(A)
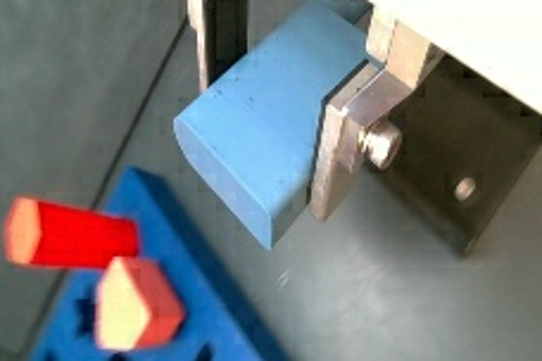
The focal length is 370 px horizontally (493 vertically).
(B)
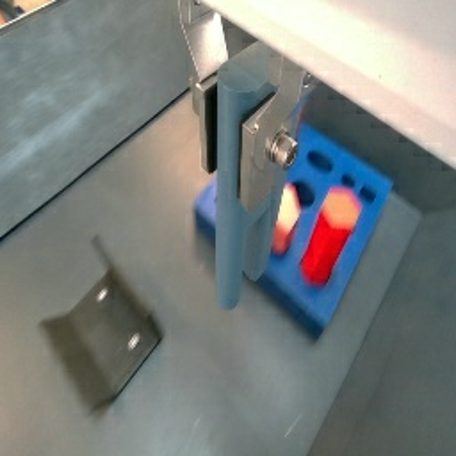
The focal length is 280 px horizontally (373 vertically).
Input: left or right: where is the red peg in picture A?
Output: left
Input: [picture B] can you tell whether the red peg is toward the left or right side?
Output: right
